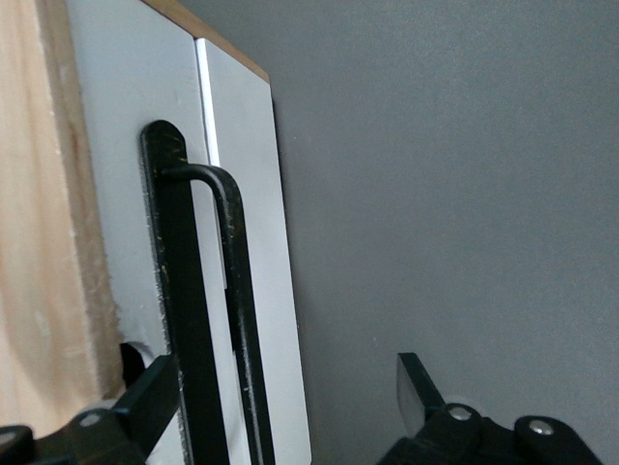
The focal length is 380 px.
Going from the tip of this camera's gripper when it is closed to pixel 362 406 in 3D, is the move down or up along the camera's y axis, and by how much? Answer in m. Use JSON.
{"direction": "down", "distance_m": 0.086}

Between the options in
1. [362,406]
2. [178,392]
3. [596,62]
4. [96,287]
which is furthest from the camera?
[362,406]

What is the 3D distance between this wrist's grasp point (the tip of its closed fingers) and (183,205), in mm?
92

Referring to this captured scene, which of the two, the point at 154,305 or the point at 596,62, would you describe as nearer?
the point at 154,305

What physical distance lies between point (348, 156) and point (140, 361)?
217mm

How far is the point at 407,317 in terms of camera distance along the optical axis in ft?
1.009

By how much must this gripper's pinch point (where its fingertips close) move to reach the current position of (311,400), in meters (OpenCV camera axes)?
(0.010, 0.086, 0.174)

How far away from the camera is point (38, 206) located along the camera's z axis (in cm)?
12.3

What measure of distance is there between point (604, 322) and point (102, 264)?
0.325 m

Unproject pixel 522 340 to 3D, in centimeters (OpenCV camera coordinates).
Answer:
(16.3, 8.0, 28.7)

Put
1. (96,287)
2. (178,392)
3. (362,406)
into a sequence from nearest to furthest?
1. (96,287)
2. (178,392)
3. (362,406)

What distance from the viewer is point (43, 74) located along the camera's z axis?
0.116 m

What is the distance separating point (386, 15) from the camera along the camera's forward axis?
0.930ft

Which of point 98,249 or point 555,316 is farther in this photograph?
point 555,316

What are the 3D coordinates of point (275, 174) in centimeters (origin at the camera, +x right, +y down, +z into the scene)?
(-2.9, -4.9, 29.6)

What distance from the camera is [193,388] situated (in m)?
0.172

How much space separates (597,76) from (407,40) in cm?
13.2

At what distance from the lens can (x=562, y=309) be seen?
0.278 metres

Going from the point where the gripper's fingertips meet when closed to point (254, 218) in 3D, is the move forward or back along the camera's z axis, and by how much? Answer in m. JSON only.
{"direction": "forward", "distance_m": 0.089}

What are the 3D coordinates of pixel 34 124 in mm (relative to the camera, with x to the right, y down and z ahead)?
(-89, -36, 119)

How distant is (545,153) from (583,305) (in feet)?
0.378

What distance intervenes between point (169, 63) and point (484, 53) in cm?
22.0

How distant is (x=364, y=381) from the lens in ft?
1.061

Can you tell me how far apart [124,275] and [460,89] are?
0.258 metres

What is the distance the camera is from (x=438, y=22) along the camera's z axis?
0.902 ft

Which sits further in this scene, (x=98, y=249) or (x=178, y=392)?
(x=178, y=392)

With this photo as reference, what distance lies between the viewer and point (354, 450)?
1.095 ft
